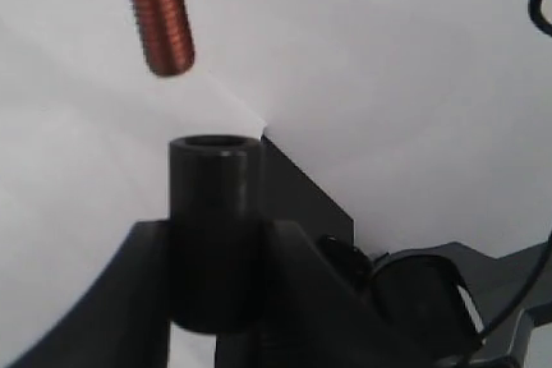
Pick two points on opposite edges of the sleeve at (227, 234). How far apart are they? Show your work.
Real span ~ 1.6 cm
Edges: (170, 234), (261, 234)
Apparent span = 261 - 170 = 91 px
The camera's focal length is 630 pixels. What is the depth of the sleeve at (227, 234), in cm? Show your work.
Depth = focal length * real span / apparent span = 630 * 1.6 / 91 = 11.1 cm
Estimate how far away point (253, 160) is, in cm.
11.2
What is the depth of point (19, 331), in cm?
36.4
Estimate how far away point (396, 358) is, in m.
0.072
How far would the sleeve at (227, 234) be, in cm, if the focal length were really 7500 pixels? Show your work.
Depth = focal length * real span / apparent span = 7500 * 1.6 / 91 = 131.9 cm
